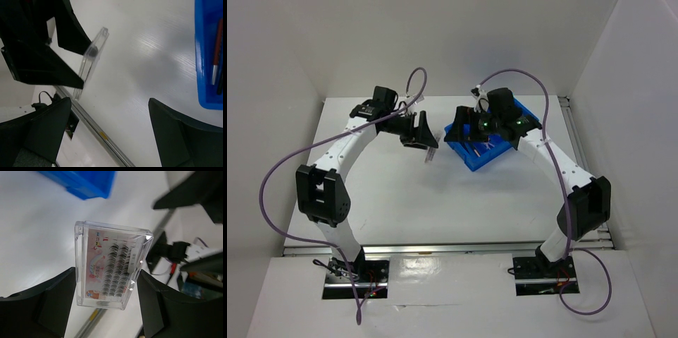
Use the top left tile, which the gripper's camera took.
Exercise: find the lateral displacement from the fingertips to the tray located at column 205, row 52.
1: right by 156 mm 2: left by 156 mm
1
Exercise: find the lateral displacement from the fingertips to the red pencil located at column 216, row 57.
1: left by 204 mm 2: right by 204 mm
2
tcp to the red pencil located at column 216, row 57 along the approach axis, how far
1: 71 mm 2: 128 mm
2
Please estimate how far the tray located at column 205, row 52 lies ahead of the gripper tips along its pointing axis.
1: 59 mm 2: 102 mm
2
